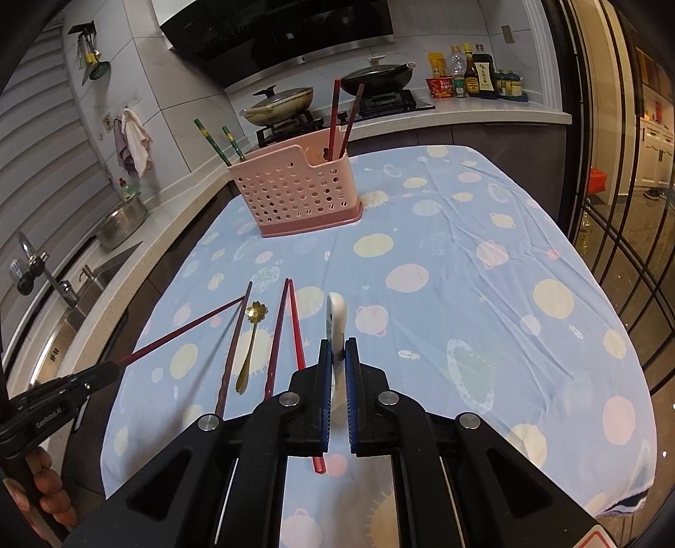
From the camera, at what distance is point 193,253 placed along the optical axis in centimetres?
50.9

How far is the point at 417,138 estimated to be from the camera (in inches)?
28.18

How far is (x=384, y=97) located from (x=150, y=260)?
1001 mm

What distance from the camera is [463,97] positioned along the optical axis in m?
0.863

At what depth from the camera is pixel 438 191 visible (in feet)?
1.340

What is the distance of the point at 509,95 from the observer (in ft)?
2.344

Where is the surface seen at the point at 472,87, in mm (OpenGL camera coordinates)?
(597, 876, -810)

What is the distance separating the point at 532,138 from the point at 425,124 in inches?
16.58

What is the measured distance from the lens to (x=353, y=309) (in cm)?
27.7

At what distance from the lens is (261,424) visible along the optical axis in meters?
0.061

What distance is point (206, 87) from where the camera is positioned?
0.883 metres

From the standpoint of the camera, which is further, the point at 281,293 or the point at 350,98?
the point at 350,98

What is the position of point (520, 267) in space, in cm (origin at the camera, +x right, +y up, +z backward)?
(20.6, 1.7, -24.6)

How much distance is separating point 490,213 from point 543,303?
17.4 centimetres

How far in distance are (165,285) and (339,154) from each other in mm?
515

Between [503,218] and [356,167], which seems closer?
[503,218]

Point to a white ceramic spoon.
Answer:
(336,316)

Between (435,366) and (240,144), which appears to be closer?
(435,366)
